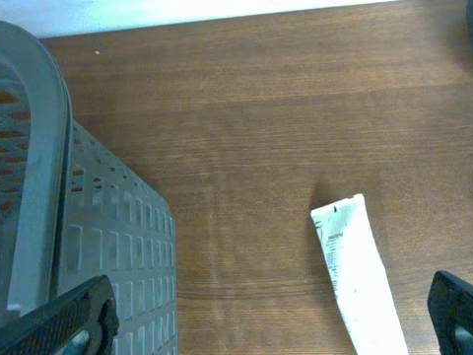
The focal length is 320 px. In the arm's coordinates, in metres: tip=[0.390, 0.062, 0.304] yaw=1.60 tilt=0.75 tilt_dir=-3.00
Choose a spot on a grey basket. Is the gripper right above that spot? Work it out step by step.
Grey basket: pixel (66, 222)
Where the gripper would land: (299, 276)
Offset right in the picture ≈ -0.101 m
Offset up in the picture ≈ 0.027 m
Picture right, in the arm's axes = (cos(yaw), sin(yaw)) = (cos(1.60), sin(1.60)) = (-0.029, 1.000)
Picture up, in the arm's axes = (-sin(yaw), cos(yaw)) = (-1.000, -0.029)
Move = offset right * picture right + offset up * picture up = -0.101 * (-0.029, 1.000) + 0.027 * (-1.000, -0.029) = (-0.024, -0.102) m
Target = tip + move = (0.390, 0.062) + (-0.024, -0.102) = (0.366, -0.040) m
Length of the move = sqrt((-0.024)^2 + (-0.102)^2) = 0.105 m
Lined up (within 0.02 m)? 0.105 >= 0.02, so no
